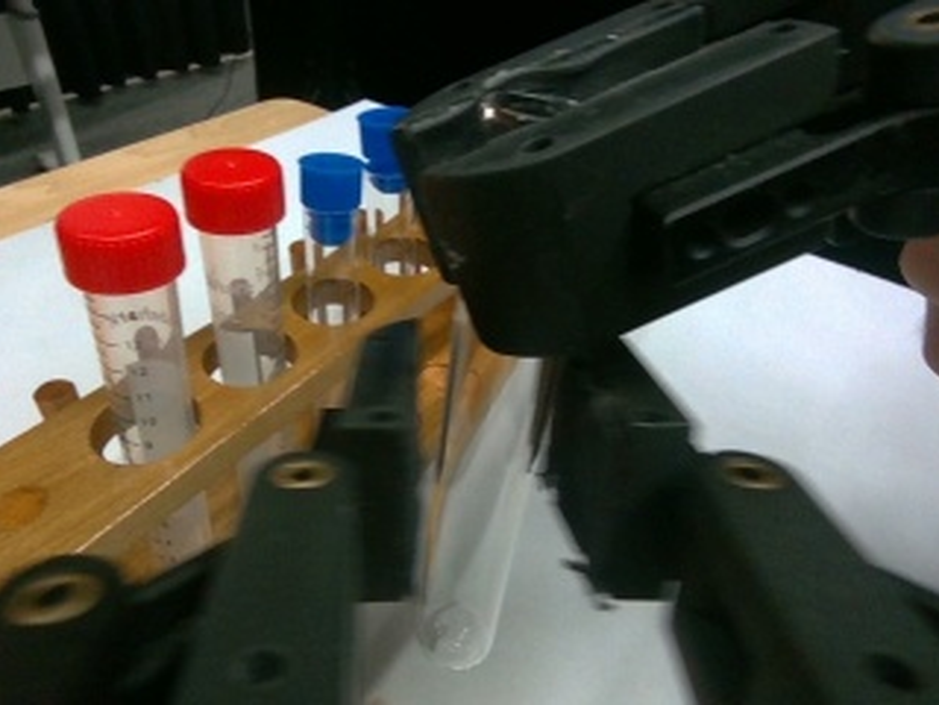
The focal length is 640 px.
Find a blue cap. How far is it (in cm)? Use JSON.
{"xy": [330, 171], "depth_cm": 15.3}
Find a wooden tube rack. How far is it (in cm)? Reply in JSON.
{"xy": [42, 503], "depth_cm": 12.0}
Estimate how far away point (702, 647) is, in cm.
6.8
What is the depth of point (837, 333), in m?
0.325
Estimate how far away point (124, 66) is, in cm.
207.4
